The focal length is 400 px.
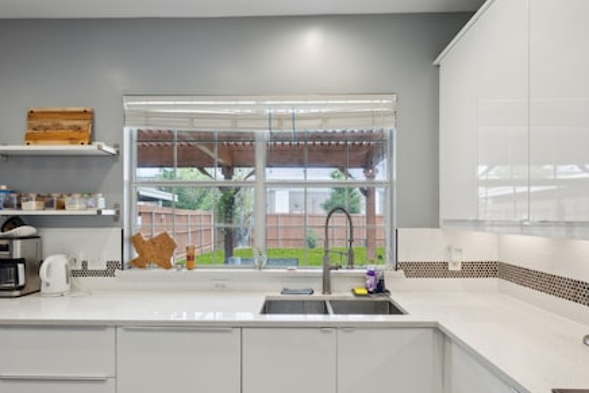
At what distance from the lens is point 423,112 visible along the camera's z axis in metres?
2.62

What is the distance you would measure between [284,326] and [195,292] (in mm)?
870

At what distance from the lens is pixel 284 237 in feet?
9.01

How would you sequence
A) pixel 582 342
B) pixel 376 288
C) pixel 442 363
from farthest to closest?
pixel 376 288, pixel 442 363, pixel 582 342

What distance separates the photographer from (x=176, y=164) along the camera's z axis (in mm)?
2782

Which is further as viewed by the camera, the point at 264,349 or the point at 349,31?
the point at 349,31

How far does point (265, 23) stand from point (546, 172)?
1930mm

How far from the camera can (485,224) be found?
192cm

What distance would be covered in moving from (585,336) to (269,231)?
5.97ft

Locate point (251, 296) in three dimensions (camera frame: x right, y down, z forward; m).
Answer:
(-0.26, 0.61, 2.39)

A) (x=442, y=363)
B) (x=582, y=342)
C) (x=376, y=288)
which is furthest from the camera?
(x=376, y=288)

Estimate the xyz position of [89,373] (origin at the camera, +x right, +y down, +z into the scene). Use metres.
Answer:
(-0.97, 0.84, 1.85)

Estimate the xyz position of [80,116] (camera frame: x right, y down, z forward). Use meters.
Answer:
(-1.38, -0.51, 2.62)

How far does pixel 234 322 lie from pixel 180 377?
37 cm

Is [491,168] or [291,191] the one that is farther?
[291,191]

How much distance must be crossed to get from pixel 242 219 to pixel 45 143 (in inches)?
51.8

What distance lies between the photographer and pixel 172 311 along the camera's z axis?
200 cm

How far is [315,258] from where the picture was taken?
9.00 feet

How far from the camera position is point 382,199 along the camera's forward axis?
2739 millimetres

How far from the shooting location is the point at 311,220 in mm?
2760

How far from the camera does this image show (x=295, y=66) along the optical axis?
8.70 feet

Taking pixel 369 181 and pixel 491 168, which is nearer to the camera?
pixel 491 168

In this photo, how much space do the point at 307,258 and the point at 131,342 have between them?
1.26 meters
